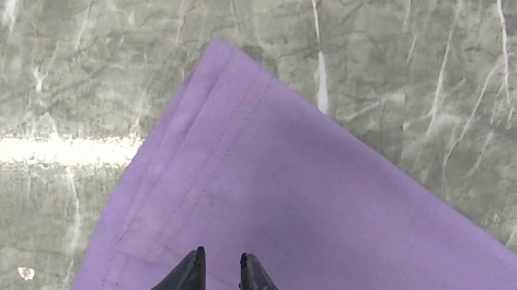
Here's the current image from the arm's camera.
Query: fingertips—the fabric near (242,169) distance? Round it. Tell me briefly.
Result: That's about 7 centimeters.
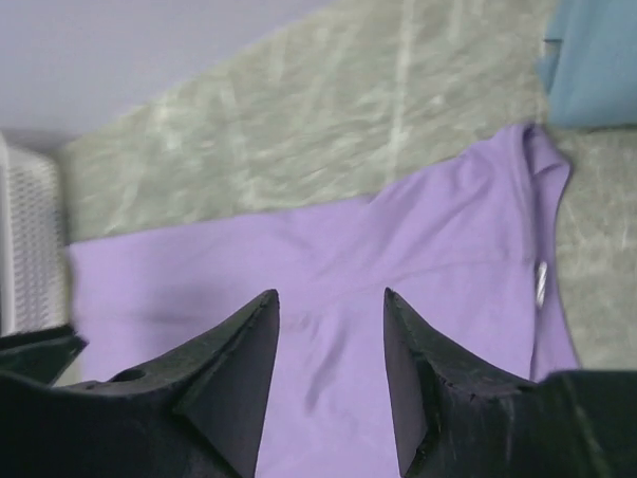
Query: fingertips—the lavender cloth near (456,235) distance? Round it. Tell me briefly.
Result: That's about 21 centimeters.
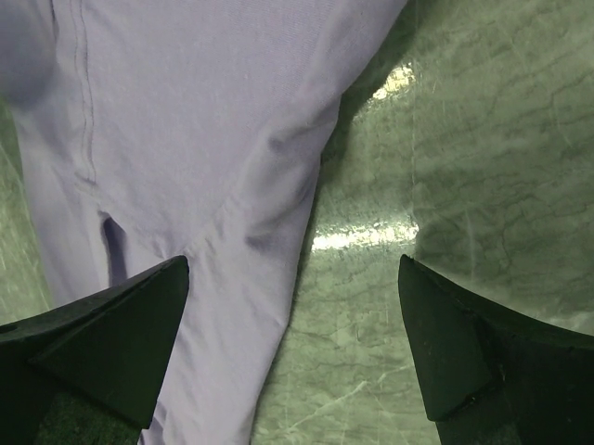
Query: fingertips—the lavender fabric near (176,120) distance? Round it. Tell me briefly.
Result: That's about 11 centimeters.
